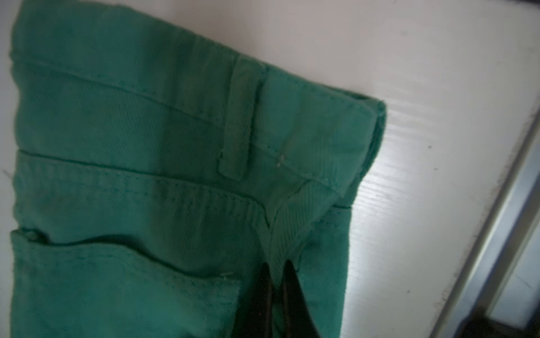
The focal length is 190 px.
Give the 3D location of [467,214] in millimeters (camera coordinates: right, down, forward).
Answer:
(106, 26, 104)

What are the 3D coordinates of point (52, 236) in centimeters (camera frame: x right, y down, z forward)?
(-12.4, 3.8, 10.5)

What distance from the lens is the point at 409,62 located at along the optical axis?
9.8 centimetres

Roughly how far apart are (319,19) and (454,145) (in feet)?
0.314

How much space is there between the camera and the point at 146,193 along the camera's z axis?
10.6 centimetres

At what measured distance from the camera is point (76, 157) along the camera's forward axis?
0.104m

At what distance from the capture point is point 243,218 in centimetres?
10.8

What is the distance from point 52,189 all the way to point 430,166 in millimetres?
208

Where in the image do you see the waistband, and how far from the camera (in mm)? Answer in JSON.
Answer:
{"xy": [292, 117], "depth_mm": 101}

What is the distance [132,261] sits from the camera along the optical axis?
0.108m

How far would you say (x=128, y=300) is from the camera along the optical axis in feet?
0.360

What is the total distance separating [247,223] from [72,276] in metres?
0.105

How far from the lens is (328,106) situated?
0.096 metres

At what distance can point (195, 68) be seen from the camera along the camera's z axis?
4.02 inches

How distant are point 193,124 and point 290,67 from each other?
6.1cm
